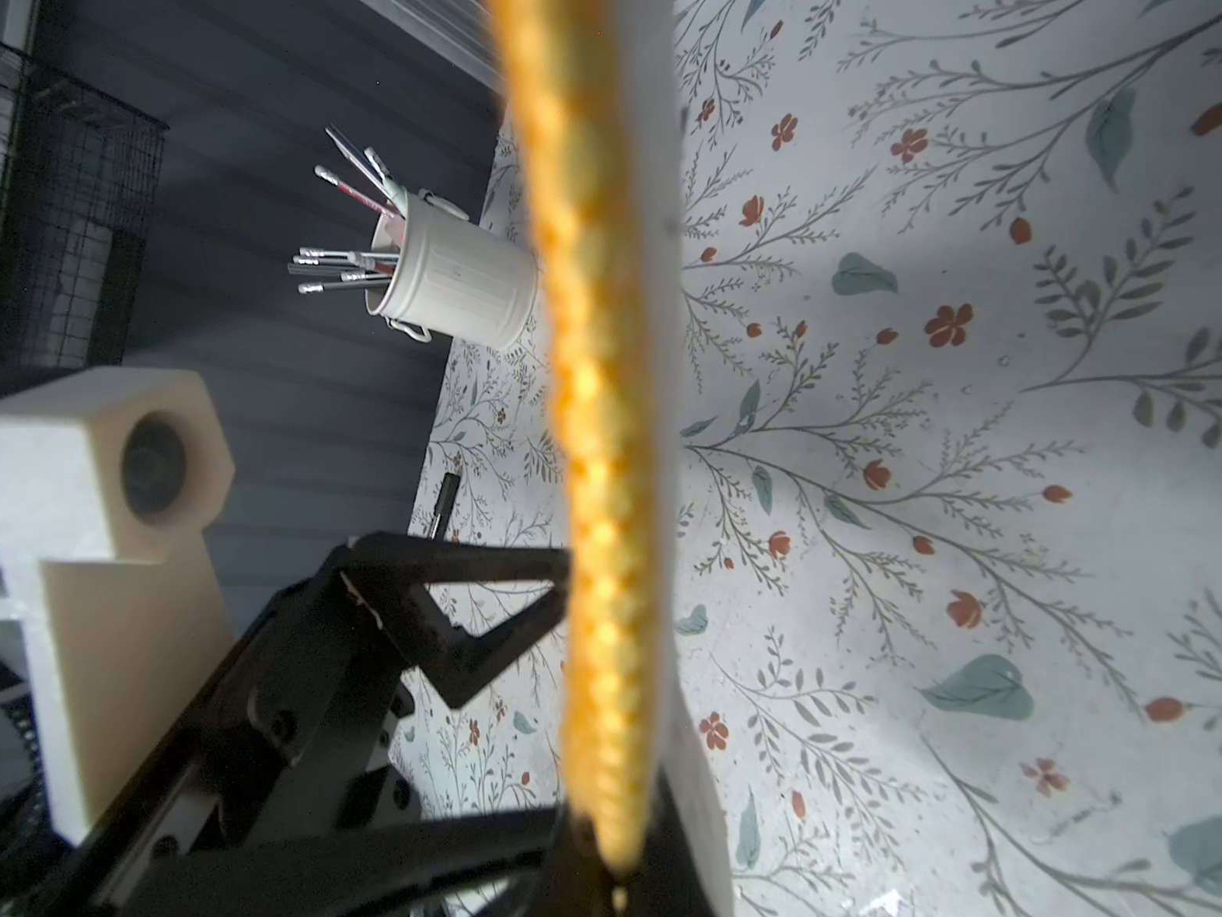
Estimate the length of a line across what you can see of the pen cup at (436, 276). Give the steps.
Actual span ~ 14.7 cm
Edges: (372, 243), (525, 323)
Span in the image = sqrt((525 - 372)**2 + (323 - 243)**2) = 173 px
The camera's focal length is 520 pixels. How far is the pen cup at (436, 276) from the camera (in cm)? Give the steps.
Depth = focal length * actual span / span in the image = 520 * 14.7 / 173 = 44.2 cm
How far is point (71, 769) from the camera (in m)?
0.10
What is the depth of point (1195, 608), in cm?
14.4
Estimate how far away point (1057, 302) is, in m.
0.18
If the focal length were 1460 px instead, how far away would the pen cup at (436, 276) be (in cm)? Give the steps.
Depth = focal length * actual span / span in the image = 1460 * 14.7 / 173 = 124.1 cm
